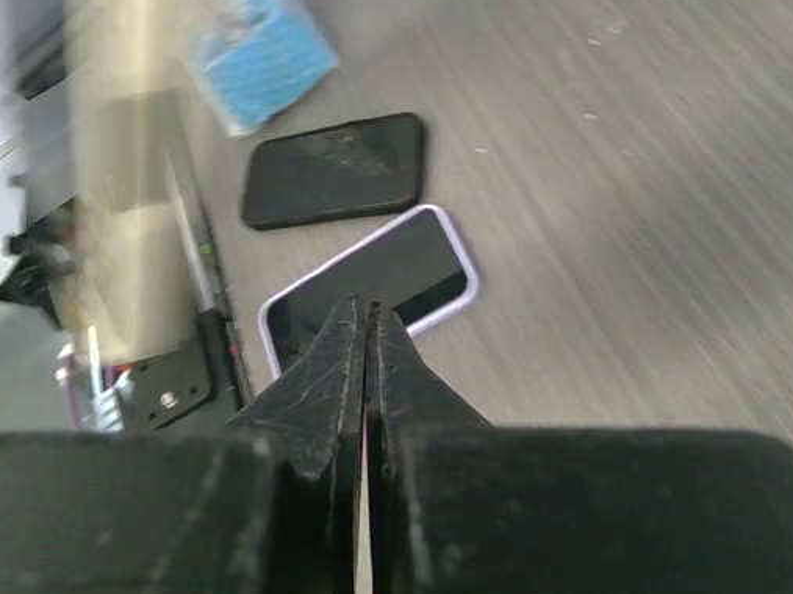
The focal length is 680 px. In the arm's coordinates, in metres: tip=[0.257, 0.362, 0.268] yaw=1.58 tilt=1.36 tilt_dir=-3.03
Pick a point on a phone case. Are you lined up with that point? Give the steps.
Phone case: at (465, 299)
Going straight down, the gripper lands at: (365, 319)
Gap right in the image ≈ -0.061 m, ignoring height (the point only appears right of the landing spot because of the viewpoint)
Gap up in the image ≈ 0.101 m
Image right, in the arm's axes = (cos(yaw), sin(yaw)) = (cos(1.58), sin(1.58)) = (-0.009, 1.000)
Image up, in the arm's axes = (-sin(yaw), cos(yaw)) = (-1.000, -0.009)
Move = gap right × image right + gap up × image up = -0.061 × (-0.009, 1.000) + 0.101 × (-1.000, -0.009) = (-0.100, -0.062) m
Goal = tip + move = (0.257, 0.362) + (-0.100, -0.062) = (0.157, 0.300) m
Distance to move = √((-0.100)² + (-0.062)²) = 0.118 m
Lined up (within 0.02 m)? 0.118 ≥ 0.02, so no
